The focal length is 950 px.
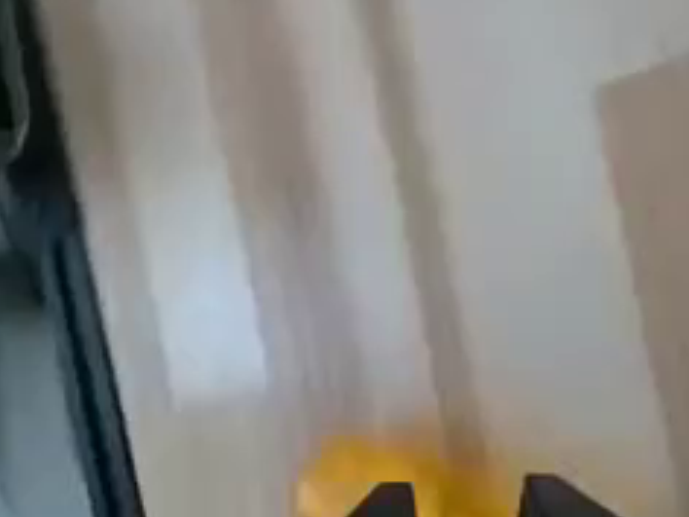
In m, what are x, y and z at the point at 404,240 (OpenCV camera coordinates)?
(0.012, -0.003, 0.179)

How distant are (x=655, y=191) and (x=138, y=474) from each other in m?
0.149

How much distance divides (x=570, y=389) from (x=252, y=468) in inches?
3.24

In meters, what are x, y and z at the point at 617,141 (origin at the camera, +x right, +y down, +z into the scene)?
(0.044, -0.018, 0.151)

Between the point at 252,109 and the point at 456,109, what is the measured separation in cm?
5.2

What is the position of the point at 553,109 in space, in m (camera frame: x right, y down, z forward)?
(0.035, -0.024, 0.158)

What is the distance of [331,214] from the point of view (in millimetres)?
190

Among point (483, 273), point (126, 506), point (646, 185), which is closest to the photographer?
point (646, 185)

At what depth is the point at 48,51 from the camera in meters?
0.250

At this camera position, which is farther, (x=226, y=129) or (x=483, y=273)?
(x=226, y=129)

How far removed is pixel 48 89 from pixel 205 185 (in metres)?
0.063

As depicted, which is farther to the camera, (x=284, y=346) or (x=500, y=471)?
(x=284, y=346)

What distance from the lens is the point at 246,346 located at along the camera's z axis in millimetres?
208

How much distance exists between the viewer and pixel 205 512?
221mm

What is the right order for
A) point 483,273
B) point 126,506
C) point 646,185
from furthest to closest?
point 126,506 > point 483,273 > point 646,185

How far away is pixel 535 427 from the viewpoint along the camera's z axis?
0.532 feet

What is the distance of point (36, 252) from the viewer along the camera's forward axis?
256mm

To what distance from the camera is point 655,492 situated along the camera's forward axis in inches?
5.83

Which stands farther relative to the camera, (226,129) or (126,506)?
(126,506)

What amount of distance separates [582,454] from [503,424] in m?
0.016

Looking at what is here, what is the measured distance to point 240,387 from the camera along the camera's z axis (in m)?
0.210

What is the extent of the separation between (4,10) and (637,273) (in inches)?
6.88

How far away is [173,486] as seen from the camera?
0.228 meters
